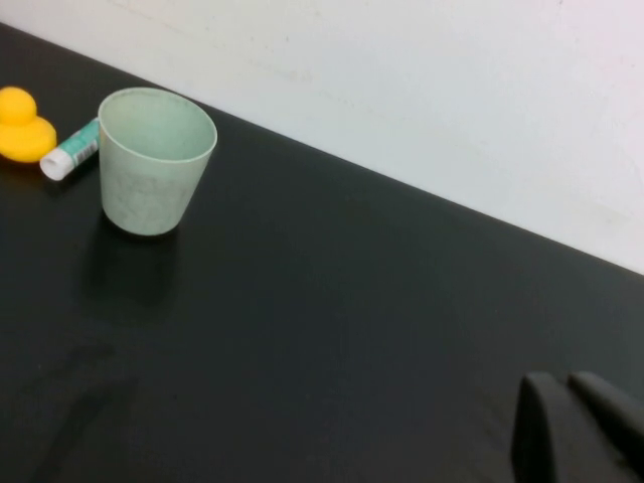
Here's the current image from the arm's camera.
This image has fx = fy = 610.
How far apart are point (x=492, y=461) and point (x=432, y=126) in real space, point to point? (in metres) 0.324 m.
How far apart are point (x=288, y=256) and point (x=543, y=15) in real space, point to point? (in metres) 0.302 m.
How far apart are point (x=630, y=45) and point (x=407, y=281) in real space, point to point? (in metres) 0.281 m.
